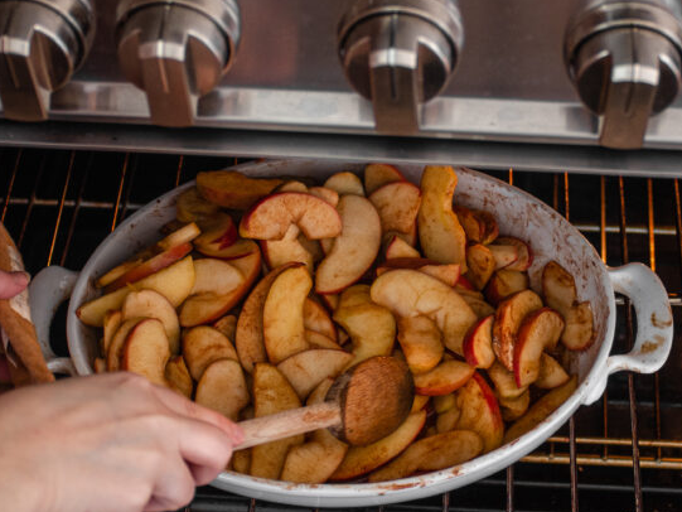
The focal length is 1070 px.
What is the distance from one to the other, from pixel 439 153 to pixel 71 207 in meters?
0.79

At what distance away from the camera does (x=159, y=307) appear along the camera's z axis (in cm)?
102

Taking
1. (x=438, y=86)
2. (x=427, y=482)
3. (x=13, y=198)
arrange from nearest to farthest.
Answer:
(x=438, y=86) < (x=427, y=482) < (x=13, y=198)

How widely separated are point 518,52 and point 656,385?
2.17ft

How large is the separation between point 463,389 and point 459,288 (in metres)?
0.11

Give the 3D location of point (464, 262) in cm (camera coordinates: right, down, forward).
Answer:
(13, 1, 108)

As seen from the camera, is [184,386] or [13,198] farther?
[13,198]

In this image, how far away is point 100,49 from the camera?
2.37ft

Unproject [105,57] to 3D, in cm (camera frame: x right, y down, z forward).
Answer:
(-16, -13, 73)

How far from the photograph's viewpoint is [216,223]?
3.58 feet

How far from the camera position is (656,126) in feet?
2.33

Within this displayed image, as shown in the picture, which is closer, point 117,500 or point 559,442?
point 117,500

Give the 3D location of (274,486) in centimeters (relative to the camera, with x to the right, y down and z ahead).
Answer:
(-5, 19, 90)

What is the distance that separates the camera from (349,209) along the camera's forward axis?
1.08 metres

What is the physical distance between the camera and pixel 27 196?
4.67 feet

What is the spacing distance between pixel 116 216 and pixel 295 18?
0.59m

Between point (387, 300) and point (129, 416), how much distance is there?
37 centimetres

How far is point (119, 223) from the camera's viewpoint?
4.02 feet

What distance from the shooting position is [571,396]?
3.09ft

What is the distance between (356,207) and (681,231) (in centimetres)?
36

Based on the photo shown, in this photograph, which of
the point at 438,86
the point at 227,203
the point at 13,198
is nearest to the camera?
the point at 438,86

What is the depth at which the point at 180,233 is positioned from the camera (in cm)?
105

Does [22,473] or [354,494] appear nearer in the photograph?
[22,473]
